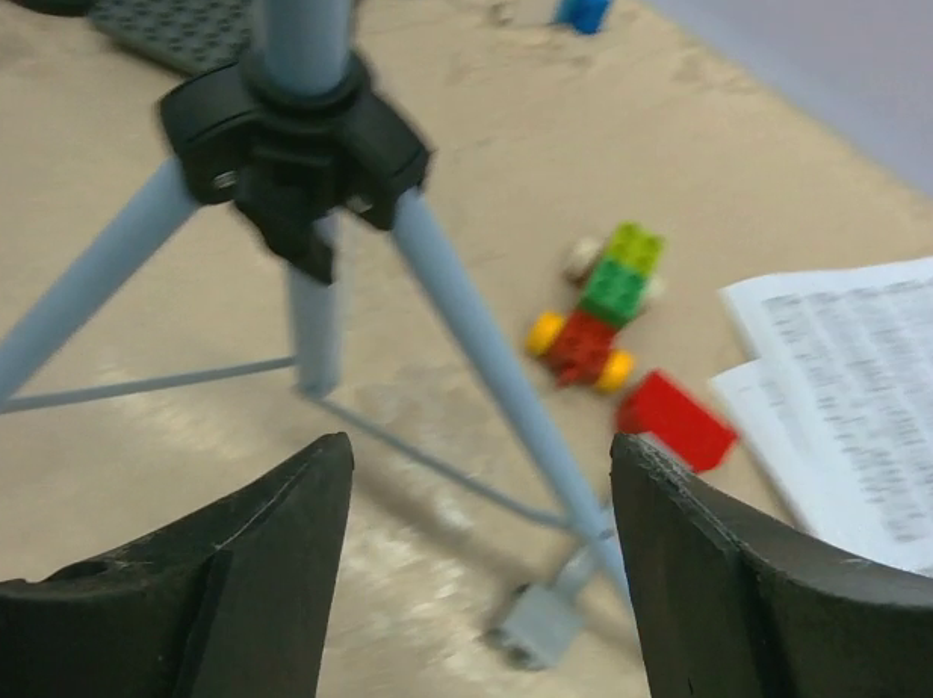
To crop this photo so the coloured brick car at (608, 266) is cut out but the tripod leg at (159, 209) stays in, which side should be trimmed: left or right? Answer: right
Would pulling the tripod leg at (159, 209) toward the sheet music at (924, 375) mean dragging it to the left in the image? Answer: no
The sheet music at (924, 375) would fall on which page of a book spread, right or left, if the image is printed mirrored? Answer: left
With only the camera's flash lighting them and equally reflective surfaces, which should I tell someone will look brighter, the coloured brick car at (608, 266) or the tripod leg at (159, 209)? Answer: the tripod leg
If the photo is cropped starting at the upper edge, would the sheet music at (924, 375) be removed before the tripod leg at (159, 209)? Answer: no
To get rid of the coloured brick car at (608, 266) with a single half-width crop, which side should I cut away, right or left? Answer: right
